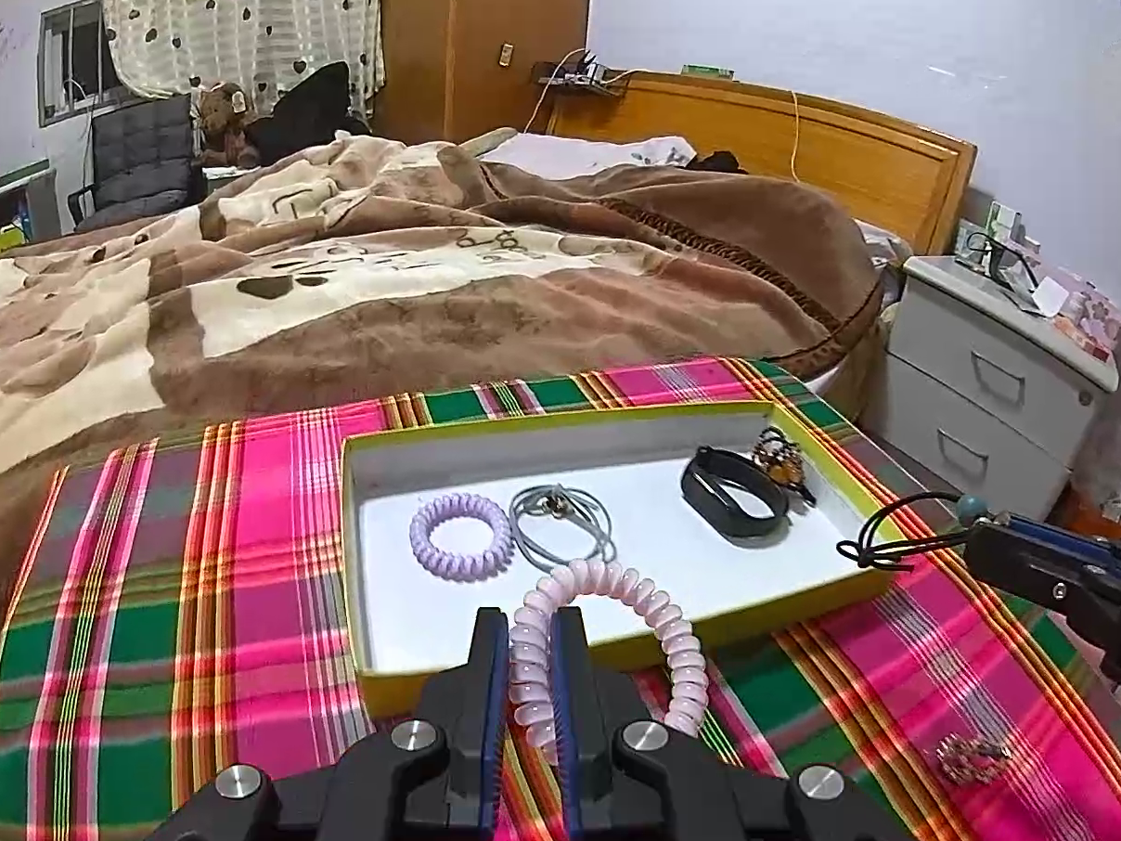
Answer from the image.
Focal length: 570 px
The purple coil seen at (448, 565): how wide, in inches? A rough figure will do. 2 in
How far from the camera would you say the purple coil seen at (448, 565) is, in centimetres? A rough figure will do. 27 cm
